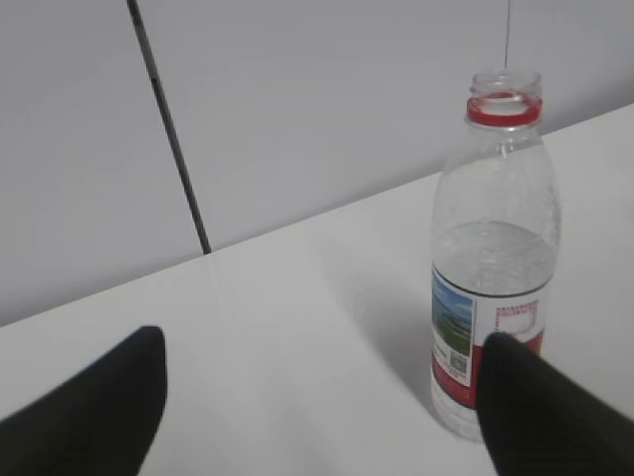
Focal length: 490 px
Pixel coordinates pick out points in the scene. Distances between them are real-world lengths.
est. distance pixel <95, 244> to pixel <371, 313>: 27.7 centimeters
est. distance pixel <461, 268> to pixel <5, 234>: 39.8 centimeters
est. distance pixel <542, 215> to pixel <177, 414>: 26.8 centimeters
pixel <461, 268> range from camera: 26.8 centimeters
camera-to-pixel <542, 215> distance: 24.9 centimeters
